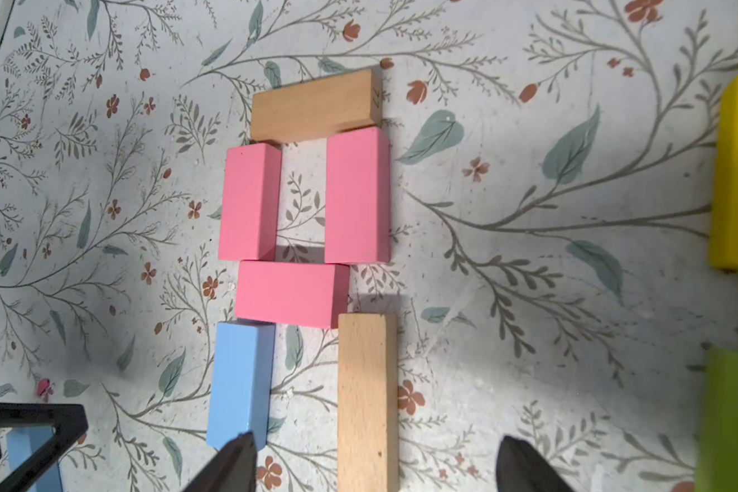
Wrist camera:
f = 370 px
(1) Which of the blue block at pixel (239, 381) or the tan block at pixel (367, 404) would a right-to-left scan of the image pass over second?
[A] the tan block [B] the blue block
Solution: B
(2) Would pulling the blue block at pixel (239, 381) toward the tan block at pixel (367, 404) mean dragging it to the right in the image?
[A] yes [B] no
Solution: A
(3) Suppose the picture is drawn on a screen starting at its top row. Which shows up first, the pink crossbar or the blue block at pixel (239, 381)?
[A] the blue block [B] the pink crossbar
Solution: B
